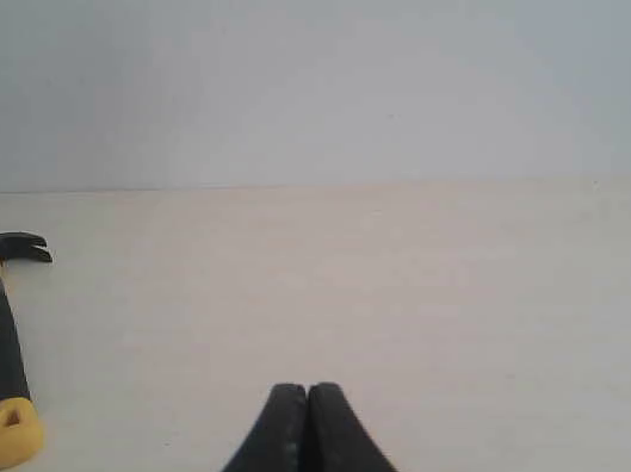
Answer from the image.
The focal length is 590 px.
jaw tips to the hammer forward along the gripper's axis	188 mm
